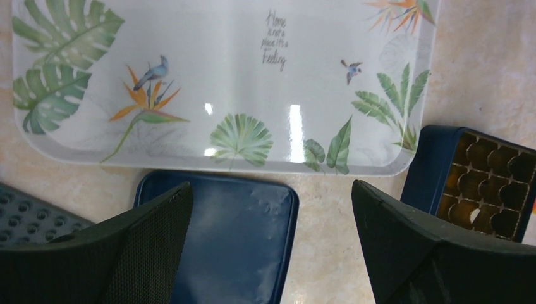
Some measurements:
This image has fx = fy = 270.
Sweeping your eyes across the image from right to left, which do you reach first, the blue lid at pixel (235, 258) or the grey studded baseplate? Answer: the blue lid
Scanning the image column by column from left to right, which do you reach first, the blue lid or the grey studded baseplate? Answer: the grey studded baseplate
